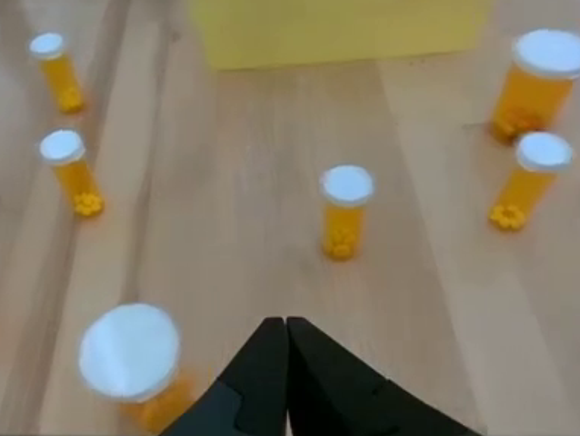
fingers to the small amber medicine bottle at (544, 152) forward along the gripper's pointing direction: 0.173 meters
lateral gap from the gripper to the small amber medicine bottle at (544, 152): right by 0.158 meters
gripper aim correction toward the white cap at (129, 345): left by 0.058 meters, down by 0.061 meters
gripper advance to level with the white cap at (129, 345): 0.094 meters
